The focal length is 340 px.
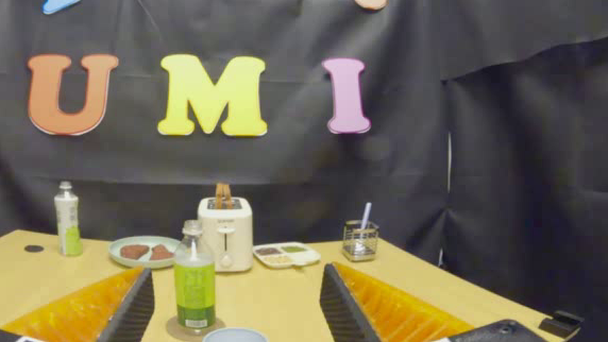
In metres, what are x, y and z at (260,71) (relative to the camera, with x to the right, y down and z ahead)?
(-0.134, -0.368, 1.062)

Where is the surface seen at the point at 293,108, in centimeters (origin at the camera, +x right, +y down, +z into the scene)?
(-3.0, -23.0, 109.5)

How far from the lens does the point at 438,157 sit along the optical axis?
1.24 metres

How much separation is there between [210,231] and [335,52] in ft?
2.68

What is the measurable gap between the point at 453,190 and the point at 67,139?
1367 millimetres

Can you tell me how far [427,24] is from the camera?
4.052ft

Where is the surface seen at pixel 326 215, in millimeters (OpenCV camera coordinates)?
(79, 170, 1142)

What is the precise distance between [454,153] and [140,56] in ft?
3.88

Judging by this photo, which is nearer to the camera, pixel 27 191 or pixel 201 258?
pixel 201 258

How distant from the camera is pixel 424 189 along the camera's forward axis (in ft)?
4.06

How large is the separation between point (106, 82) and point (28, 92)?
0.29 metres

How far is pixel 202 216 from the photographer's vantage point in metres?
0.73

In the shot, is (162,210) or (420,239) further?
(420,239)

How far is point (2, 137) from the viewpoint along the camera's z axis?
0.75 meters

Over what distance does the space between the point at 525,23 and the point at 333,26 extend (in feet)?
2.30

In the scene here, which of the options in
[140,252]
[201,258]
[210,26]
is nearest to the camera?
[201,258]

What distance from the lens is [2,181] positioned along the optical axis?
775 millimetres

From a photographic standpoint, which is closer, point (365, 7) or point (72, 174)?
point (72, 174)

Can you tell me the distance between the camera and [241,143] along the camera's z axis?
104.8 cm

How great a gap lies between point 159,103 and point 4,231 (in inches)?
28.97

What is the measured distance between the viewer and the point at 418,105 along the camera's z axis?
4.018ft

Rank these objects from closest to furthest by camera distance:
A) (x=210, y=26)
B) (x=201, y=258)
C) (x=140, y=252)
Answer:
(x=201, y=258), (x=140, y=252), (x=210, y=26)

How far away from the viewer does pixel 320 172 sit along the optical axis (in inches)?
44.44
